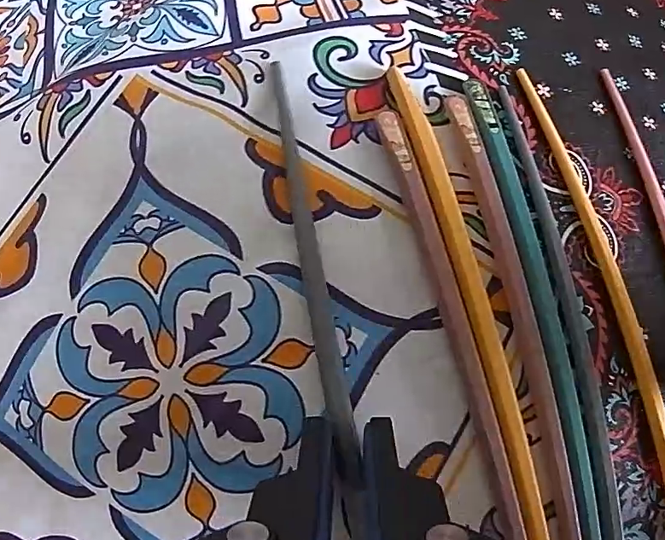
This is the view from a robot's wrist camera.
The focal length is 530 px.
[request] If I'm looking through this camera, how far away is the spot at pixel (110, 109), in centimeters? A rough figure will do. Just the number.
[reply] 15
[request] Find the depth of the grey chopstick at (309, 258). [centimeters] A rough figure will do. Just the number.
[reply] 14
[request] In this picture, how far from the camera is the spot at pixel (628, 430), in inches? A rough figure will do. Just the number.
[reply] 5
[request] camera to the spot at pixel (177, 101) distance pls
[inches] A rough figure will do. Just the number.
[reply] 6
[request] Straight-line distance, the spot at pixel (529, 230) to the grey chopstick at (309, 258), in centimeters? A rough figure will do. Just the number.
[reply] 6
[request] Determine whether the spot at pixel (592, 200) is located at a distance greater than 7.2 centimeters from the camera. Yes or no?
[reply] yes
